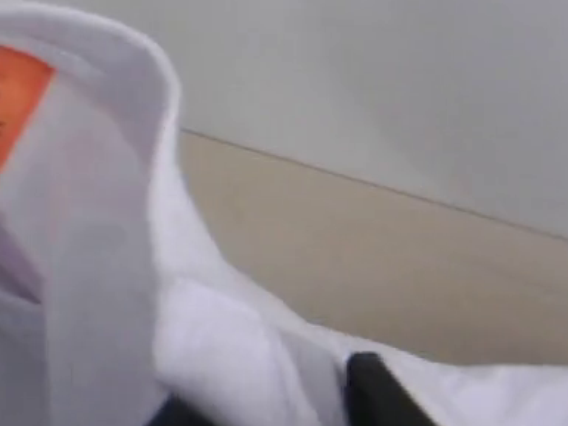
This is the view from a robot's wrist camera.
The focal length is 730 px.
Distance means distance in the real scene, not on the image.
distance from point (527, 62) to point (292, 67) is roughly 25.5 centimeters
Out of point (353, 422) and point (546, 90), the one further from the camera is point (546, 90).
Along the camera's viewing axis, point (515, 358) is 59.9 centimeters out.
